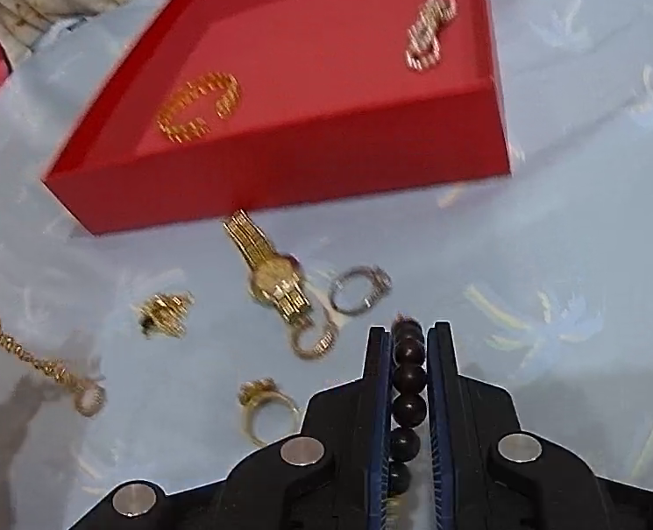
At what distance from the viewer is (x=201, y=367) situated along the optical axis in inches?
8.50

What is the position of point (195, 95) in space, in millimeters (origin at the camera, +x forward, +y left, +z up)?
(356, 93, 115)

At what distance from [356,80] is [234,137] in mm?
109

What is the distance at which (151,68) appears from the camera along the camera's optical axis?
14.22 inches

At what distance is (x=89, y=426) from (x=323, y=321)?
11.7cm

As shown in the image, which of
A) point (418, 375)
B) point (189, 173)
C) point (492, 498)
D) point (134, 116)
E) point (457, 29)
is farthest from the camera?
point (134, 116)

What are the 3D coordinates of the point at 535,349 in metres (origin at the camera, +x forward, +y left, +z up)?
(0.167, -0.067, -0.029)

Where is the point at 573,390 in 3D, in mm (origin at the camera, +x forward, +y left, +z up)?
(153, -75, -41)

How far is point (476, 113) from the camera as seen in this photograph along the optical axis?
0.190 m

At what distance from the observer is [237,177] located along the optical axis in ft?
0.788

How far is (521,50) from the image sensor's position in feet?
0.863

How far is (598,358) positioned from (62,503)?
0.712ft

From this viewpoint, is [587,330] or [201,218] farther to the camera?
[201,218]

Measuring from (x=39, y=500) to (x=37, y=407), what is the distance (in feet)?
0.163

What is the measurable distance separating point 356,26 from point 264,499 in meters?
0.329

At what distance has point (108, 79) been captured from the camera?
0.321 metres

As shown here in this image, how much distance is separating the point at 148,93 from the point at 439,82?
210 millimetres

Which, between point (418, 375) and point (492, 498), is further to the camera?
point (418, 375)

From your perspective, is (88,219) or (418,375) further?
(88,219)

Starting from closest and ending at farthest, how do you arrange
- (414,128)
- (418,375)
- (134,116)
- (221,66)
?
(418,375), (414,128), (134,116), (221,66)

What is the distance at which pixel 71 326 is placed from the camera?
26.4cm

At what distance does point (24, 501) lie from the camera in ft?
0.671

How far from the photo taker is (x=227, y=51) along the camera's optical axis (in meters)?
0.385
